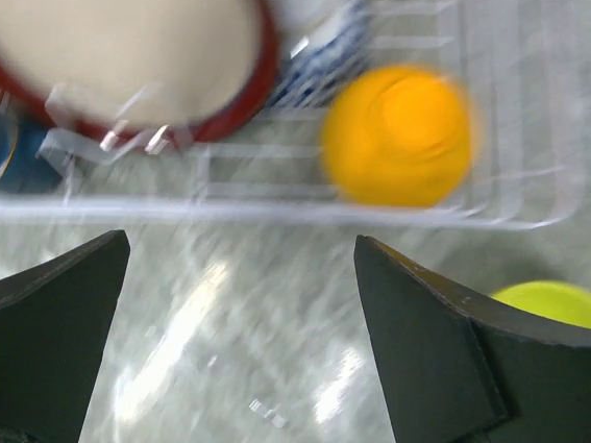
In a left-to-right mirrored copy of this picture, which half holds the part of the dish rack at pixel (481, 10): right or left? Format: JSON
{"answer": "left"}

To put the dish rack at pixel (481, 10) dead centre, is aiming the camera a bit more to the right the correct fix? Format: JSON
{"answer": "yes"}

